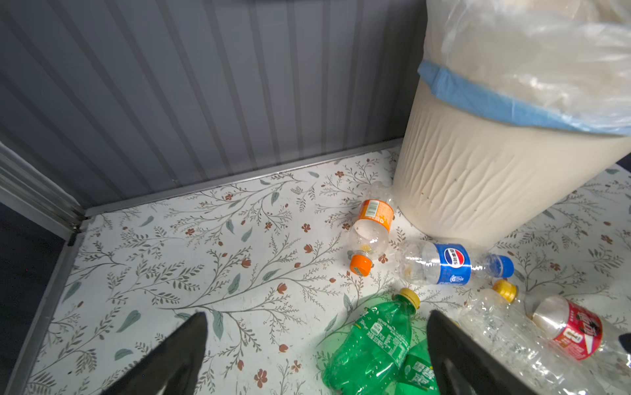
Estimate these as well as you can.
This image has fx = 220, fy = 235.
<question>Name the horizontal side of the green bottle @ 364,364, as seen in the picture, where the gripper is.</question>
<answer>Left</answer>
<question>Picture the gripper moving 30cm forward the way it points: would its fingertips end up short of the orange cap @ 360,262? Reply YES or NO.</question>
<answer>NO</answer>
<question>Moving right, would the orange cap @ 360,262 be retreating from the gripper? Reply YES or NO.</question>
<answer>YES</answer>
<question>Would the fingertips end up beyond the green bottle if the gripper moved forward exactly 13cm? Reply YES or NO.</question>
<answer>YES</answer>
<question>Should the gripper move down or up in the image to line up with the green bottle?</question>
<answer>Down</answer>
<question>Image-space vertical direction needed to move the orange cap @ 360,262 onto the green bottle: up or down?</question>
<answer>Down</answer>
